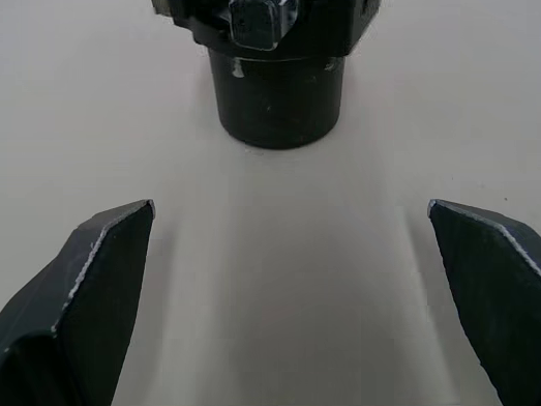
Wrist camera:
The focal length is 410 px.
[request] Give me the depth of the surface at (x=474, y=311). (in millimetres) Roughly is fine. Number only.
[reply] 82
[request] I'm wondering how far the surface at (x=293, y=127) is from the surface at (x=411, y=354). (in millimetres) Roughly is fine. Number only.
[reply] 79
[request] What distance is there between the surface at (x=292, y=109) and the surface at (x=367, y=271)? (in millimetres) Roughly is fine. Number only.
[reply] 57
